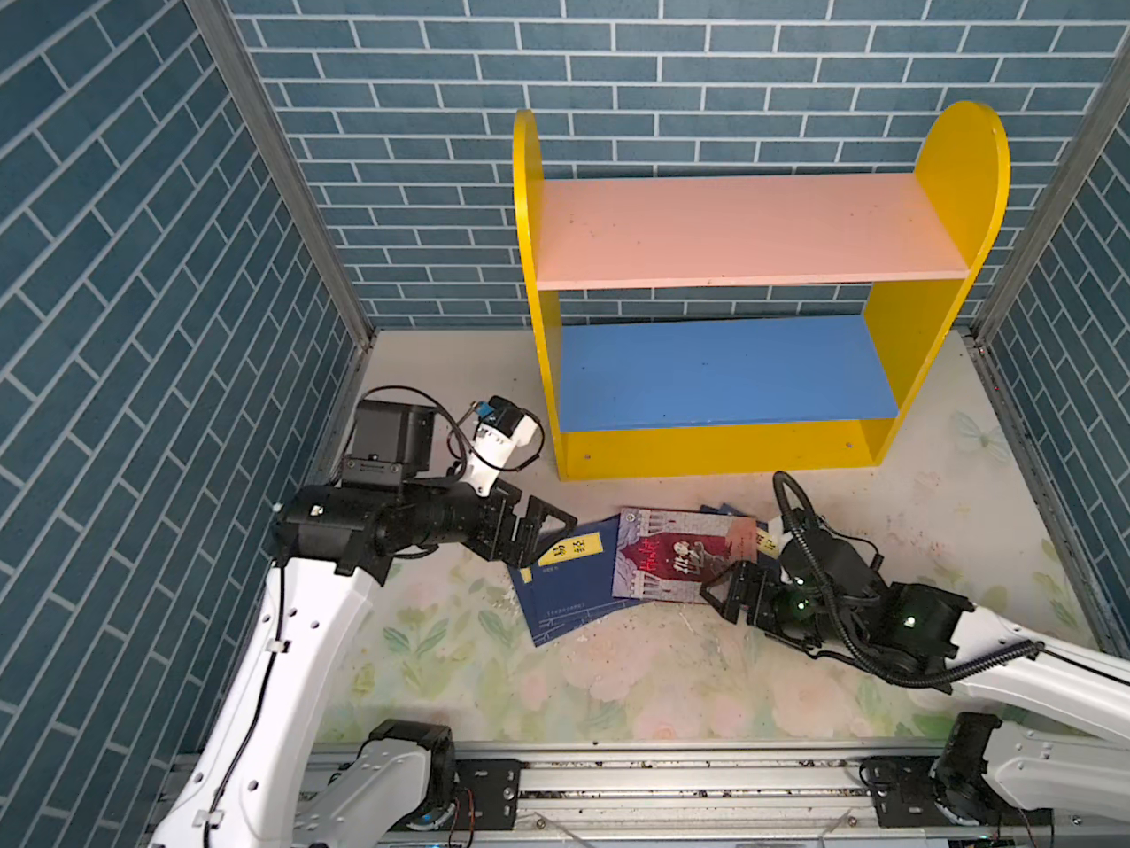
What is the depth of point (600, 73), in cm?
91.0
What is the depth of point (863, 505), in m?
1.01
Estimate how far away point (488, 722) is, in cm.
81.1
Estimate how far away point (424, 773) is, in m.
0.64
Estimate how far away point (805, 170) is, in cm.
103.2
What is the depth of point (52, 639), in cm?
62.0
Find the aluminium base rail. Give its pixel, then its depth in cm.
(578, 806), 74.5 cm
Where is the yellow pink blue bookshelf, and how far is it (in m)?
(638, 396), 0.939 m
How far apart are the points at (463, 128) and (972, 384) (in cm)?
97.0
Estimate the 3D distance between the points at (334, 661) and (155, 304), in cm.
54.3
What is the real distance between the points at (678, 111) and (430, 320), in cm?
63.0
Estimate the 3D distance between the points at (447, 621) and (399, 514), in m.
0.44
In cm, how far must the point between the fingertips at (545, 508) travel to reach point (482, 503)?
10.4
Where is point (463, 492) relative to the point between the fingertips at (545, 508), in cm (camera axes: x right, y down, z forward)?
-6.1, -3.3, -9.8
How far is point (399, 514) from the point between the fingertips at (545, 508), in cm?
21.8
